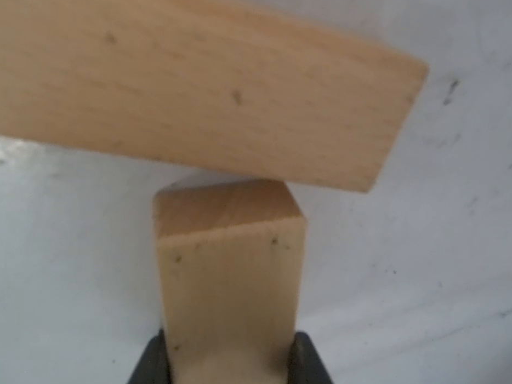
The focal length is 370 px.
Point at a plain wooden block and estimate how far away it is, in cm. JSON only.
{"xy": [230, 233], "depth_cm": 7.0}
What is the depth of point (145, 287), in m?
0.088
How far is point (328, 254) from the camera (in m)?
0.094
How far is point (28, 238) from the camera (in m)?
0.074
